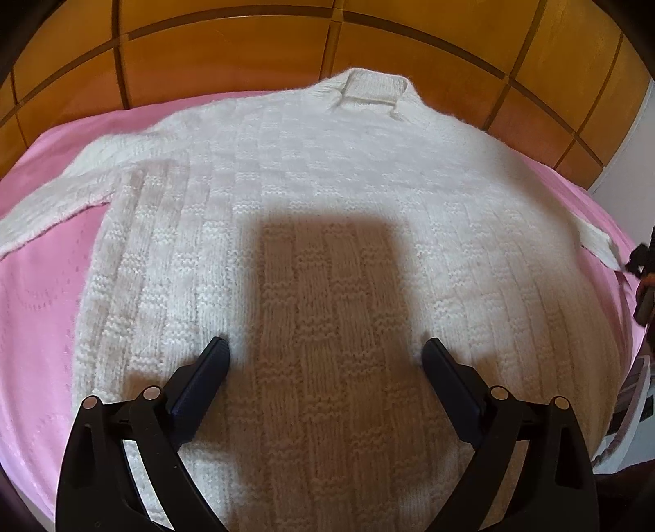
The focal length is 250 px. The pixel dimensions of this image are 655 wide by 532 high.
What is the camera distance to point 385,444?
0.301ft

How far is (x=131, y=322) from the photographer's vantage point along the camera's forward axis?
102mm

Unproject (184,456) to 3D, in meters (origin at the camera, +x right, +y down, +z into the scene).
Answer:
(-0.064, 0.084, 0.076)

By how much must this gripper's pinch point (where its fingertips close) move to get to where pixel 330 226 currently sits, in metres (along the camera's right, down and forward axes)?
(0.003, -0.061, 0.022)

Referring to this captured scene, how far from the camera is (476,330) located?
123 mm

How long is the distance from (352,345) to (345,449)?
0.164 ft

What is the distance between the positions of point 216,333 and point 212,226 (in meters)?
0.07

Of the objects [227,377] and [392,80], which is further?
[392,80]

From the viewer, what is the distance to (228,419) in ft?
0.30

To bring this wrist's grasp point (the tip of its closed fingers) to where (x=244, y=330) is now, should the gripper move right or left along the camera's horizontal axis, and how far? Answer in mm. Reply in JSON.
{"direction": "left", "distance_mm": 39}

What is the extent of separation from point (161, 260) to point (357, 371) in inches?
4.80

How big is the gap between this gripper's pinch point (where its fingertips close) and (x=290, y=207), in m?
0.08

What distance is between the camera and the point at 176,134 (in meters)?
0.20

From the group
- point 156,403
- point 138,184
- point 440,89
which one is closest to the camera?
point 156,403

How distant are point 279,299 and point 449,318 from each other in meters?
0.09

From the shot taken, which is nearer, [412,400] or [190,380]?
[190,380]

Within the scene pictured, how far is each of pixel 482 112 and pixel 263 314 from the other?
574 millimetres

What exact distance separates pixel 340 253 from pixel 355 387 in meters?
0.07

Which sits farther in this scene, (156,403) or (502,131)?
(502,131)

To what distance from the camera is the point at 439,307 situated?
0.13 meters

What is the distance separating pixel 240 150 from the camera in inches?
7.37

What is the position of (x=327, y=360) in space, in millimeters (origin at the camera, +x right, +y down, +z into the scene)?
(1, 42, 111)

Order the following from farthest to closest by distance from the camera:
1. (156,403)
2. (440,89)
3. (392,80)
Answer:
1. (440,89)
2. (392,80)
3. (156,403)

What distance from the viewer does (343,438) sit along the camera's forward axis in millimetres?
92

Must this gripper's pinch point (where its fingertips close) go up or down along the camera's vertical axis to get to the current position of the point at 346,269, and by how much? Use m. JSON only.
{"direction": "up", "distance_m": 0.035}

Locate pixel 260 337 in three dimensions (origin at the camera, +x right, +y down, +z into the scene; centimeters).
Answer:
(-3.1, 3.2, 11.4)

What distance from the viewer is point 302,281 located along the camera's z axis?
0.13 metres
